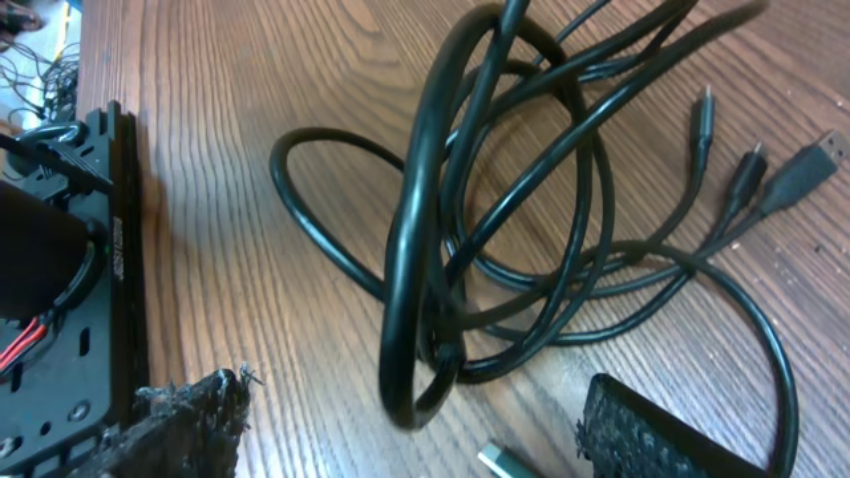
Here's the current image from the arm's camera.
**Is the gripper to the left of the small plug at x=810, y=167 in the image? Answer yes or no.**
yes

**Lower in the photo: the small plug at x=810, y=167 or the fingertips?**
the fingertips

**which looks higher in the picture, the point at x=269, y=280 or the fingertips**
the point at x=269, y=280

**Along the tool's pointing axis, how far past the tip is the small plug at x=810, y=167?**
10.2 cm

